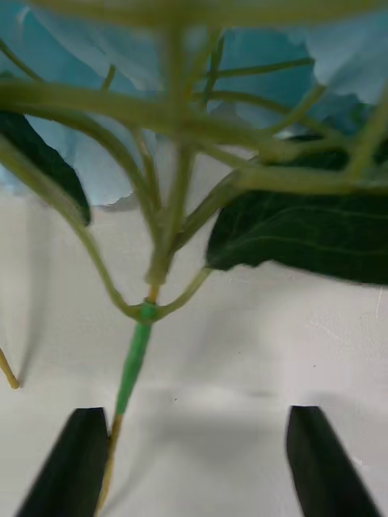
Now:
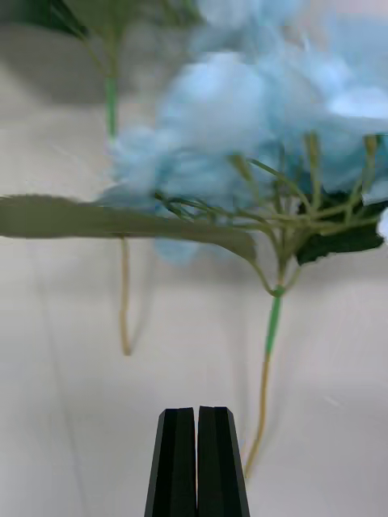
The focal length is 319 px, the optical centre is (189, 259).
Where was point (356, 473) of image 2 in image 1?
out of view
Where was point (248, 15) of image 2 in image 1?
out of view
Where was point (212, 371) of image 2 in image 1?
[162, 415]
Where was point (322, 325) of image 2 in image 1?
[359, 343]
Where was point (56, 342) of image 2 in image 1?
out of view
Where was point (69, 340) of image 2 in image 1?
out of view
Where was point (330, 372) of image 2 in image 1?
[367, 422]
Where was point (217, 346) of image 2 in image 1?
[167, 375]
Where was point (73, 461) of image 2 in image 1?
out of view
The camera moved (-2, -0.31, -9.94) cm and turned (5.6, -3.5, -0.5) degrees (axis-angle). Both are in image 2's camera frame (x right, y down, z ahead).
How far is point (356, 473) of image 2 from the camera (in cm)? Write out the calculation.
Match in image 1: out of view, so can't triangulate
Depth ≈ 20.9 cm
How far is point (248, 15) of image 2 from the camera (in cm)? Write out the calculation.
Match in image 1: out of view, so can't triangulate
Depth ≈ 14.4 cm
